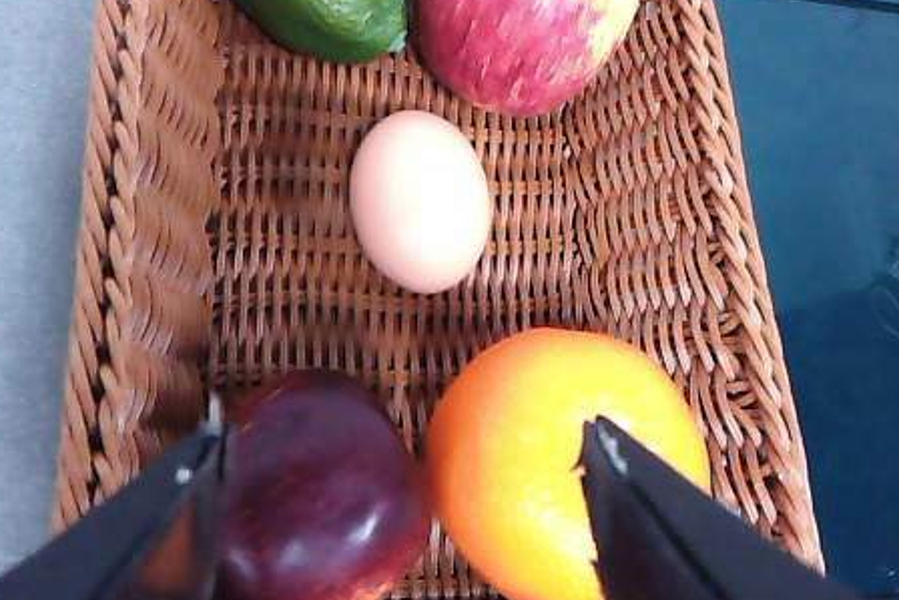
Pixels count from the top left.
A grasp on the egg at [418, 183] requires a jaw opening of about 4.4 centimetres.
From where the picture was taken, the egg at [418, 183] is about 27.6 centimetres away.
The distance between the lens and the basket at [225, 277] is 28.8 centimetres.
